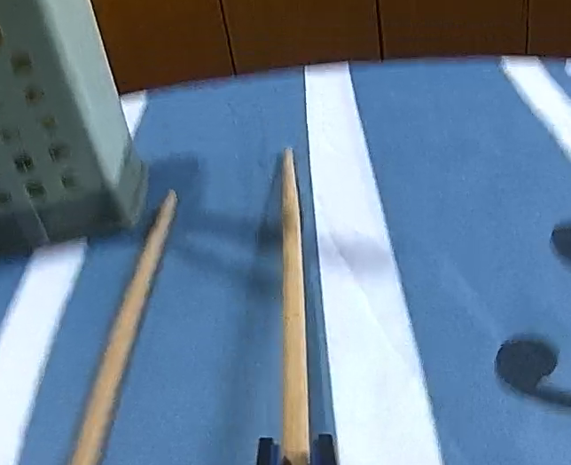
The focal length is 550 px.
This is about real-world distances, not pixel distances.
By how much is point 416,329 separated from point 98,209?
0.144m

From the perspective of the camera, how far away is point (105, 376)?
16.8 cm

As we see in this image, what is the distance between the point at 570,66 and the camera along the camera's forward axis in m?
0.331

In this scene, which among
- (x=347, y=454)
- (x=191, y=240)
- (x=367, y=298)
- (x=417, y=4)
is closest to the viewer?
(x=347, y=454)

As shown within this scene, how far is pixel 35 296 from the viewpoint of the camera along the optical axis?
21.3cm

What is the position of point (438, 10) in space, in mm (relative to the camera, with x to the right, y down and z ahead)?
(381, -579, 1278)

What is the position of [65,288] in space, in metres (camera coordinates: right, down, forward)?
(-0.092, 0.021, 0.213)

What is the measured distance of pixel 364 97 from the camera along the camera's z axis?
308 mm

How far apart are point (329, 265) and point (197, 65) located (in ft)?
4.053

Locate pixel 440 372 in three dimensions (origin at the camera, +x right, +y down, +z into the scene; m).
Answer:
(0.047, 0.042, 0.157)

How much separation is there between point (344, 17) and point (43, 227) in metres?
1.205

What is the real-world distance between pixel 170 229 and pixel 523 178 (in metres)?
0.159

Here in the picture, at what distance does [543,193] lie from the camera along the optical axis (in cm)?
22.2

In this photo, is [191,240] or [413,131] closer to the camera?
[191,240]

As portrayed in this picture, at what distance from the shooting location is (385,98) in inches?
12.03

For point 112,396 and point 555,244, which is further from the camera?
point 555,244

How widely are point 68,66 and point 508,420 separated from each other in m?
0.192

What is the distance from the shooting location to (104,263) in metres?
0.222

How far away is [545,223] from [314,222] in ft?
0.315

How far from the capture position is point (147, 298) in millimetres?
201

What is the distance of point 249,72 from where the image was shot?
4.454ft

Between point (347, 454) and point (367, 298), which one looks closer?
point (347, 454)

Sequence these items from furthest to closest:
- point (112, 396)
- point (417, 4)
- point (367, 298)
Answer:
point (417, 4) → point (367, 298) → point (112, 396)
